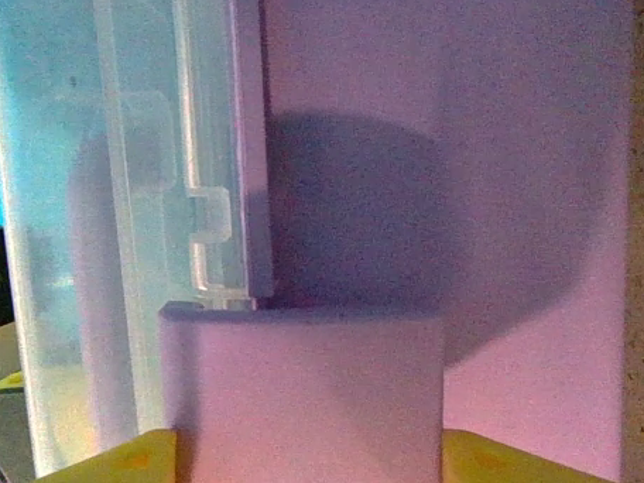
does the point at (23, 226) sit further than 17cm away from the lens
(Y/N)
N.

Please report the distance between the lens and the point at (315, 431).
8.6cm.

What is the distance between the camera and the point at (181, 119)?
10.4cm.

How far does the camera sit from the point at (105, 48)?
10.6cm.

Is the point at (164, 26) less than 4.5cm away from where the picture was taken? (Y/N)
N.

